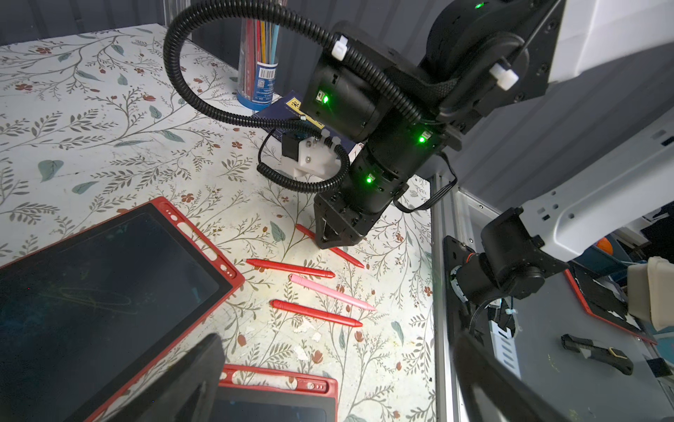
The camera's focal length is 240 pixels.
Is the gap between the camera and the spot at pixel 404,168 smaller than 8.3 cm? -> nope
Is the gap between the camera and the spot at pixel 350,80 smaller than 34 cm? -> yep
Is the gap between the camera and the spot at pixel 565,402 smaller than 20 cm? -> nope
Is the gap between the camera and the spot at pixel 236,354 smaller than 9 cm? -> nope
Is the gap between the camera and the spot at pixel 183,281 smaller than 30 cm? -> yep
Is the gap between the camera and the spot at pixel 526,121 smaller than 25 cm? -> nope
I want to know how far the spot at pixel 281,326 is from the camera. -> 25.5 cm
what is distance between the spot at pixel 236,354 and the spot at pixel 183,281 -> 8.7 cm
